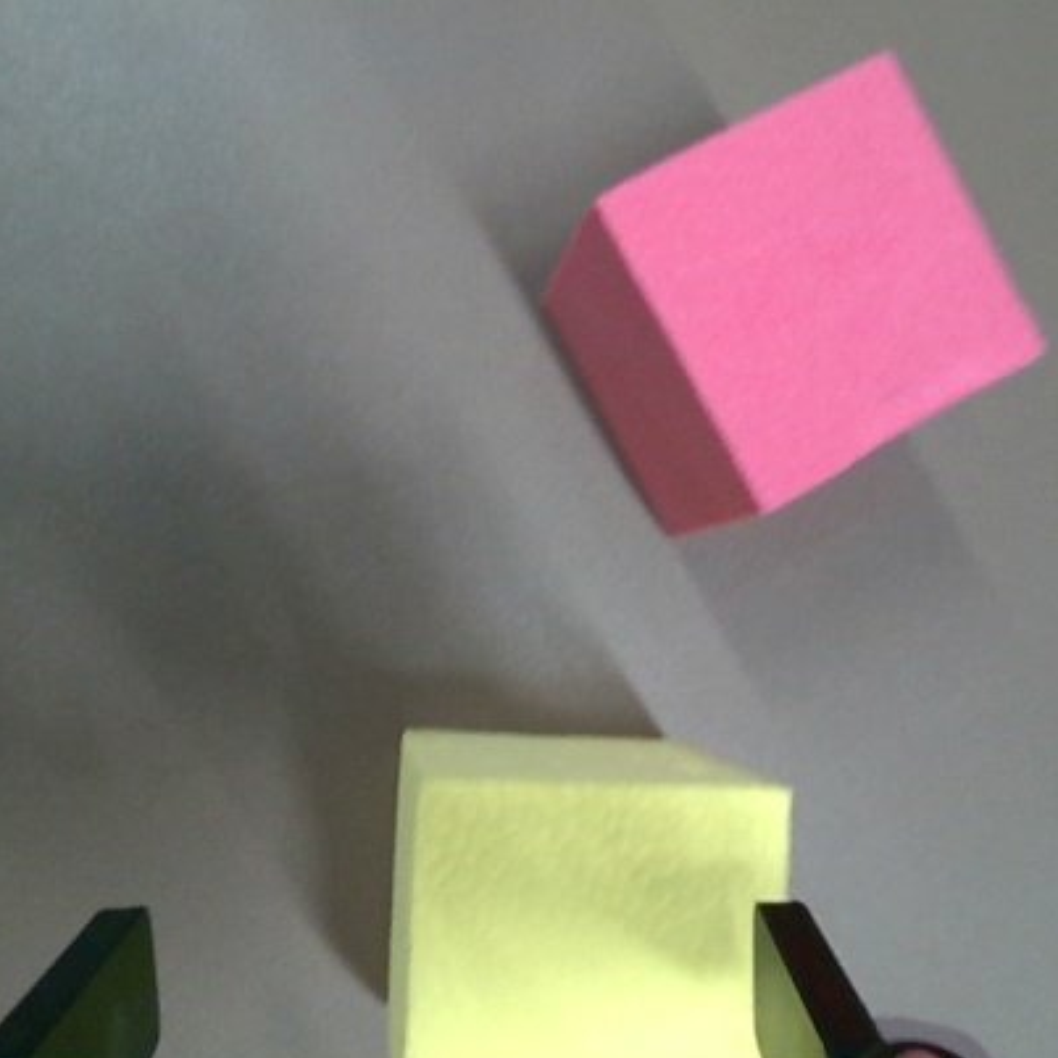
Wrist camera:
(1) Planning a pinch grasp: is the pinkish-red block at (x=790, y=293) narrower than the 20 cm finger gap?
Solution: yep
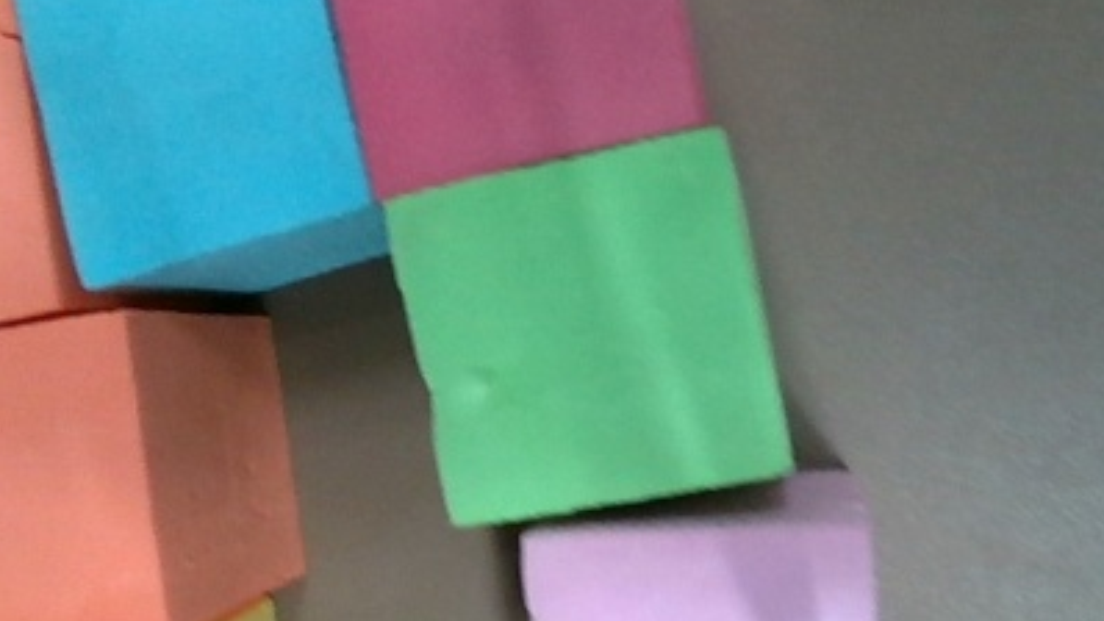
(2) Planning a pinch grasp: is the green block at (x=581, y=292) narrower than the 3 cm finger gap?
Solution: nope
